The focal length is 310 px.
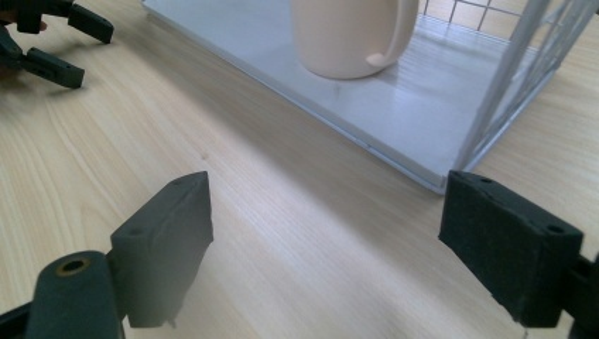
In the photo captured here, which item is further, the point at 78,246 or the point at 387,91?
the point at 387,91

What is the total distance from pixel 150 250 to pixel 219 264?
10.7cm

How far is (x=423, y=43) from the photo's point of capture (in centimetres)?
25.1

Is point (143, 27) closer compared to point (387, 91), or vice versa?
point (387, 91)

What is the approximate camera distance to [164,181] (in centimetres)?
20.5

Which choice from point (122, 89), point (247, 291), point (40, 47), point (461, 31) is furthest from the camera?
point (40, 47)

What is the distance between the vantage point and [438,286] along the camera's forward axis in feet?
0.484

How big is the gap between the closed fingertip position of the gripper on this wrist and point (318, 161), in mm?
91

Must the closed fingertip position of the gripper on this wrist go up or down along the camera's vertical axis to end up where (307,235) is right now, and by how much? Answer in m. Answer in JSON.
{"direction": "down", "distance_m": 0.030}

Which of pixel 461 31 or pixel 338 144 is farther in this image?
pixel 461 31

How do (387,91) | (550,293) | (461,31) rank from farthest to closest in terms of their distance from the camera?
(461,31), (387,91), (550,293)

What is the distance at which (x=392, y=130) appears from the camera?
193mm

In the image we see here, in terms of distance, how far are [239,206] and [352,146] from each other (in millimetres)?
85

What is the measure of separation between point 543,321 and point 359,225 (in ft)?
0.346

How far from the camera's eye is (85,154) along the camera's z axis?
22.9cm

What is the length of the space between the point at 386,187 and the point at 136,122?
7.93 inches

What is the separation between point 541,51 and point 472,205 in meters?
0.106

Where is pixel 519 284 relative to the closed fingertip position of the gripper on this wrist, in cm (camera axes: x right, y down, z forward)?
(4.1, 2.0, -4.3)

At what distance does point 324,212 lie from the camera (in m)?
0.179

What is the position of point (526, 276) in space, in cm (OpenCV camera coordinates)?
(5.0, 2.4, 6.7)

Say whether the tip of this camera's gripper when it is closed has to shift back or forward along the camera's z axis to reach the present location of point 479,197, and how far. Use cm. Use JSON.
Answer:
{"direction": "back", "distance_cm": 3.2}

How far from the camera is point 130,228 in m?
0.066

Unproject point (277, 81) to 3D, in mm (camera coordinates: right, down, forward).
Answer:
(-16, -68, 238)

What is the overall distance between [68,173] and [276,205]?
0.157 meters

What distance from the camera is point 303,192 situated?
0.620 ft

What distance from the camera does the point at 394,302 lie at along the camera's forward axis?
0.145 meters

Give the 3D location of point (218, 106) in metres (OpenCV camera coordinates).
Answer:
(-0.066, -0.051, 0.251)
